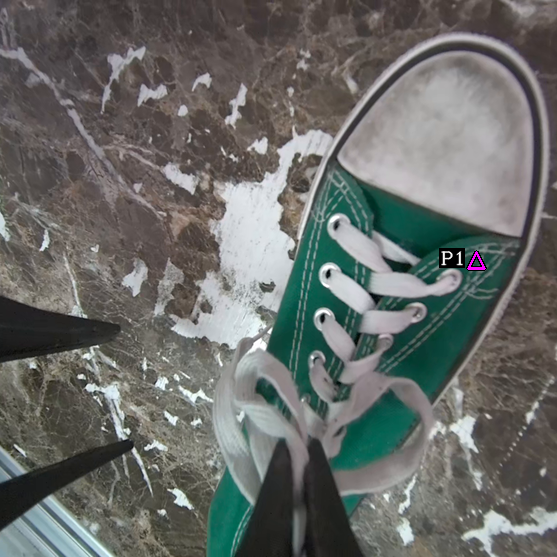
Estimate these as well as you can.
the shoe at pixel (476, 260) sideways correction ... Right: 6.6 cm.
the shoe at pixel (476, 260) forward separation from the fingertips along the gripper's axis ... 4.1 cm.
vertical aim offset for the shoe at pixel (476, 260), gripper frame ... Up: 4.3 cm.
